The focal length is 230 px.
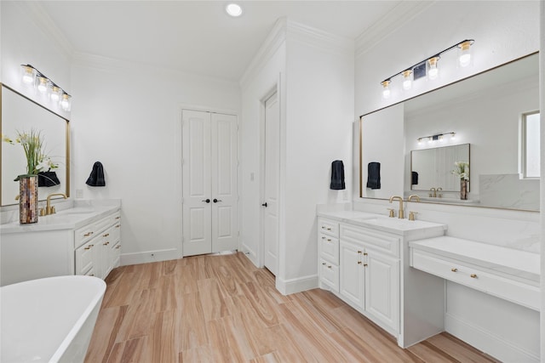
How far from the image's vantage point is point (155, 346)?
1758 mm

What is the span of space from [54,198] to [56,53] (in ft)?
5.68

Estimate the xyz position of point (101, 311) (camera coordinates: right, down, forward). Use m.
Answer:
(-1.63, 1.25, 2.22)

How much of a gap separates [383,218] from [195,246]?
2850 millimetres

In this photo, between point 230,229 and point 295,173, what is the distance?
6.44 ft

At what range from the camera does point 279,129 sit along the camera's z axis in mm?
2650

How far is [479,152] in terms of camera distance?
174cm

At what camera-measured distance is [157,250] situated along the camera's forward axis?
11.6 feet

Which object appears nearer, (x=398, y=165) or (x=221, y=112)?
(x=398, y=165)

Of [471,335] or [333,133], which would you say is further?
[333,133]

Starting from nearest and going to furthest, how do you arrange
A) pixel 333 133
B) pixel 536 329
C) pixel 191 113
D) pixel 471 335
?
pixel 536 329
pixel 471 335
pixel 333 133
pixel 191 113

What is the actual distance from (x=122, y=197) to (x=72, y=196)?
0.55m

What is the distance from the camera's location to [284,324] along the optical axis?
202cm

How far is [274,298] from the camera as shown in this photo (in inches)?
96.7

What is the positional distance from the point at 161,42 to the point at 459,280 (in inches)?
149

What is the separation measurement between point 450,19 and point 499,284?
2.02m

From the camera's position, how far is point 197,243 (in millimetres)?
3783

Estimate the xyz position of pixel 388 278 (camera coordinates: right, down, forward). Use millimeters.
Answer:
(914, 763, 1824)

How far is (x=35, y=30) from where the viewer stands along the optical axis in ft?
7.74

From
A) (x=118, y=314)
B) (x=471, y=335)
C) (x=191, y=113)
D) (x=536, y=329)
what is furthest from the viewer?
(x=191, y=113)

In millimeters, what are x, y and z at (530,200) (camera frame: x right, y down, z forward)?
(1654, 120, 1484)

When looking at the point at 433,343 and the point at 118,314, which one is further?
the point at 118,314

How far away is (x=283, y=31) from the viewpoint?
2.50 metres
